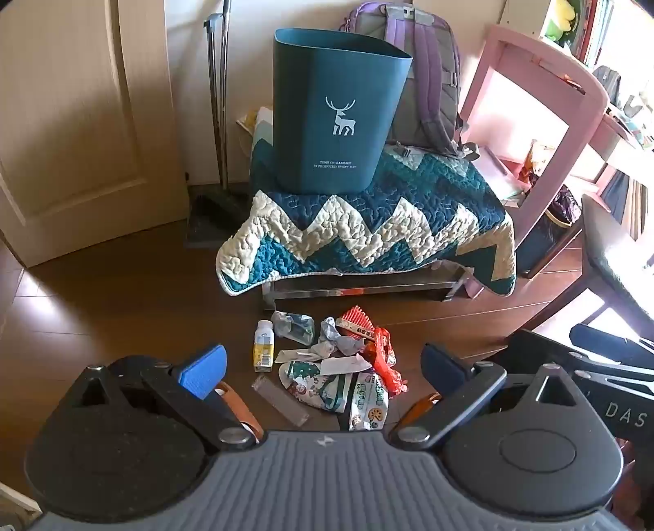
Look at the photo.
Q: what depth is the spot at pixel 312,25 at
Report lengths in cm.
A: 64.9
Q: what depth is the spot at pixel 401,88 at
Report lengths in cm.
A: 43.0
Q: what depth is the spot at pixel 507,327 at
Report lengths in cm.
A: 92.0
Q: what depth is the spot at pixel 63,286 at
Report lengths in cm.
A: 77.8
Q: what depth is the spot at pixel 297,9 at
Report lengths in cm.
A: 60.4
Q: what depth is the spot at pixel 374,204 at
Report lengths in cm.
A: 59.4
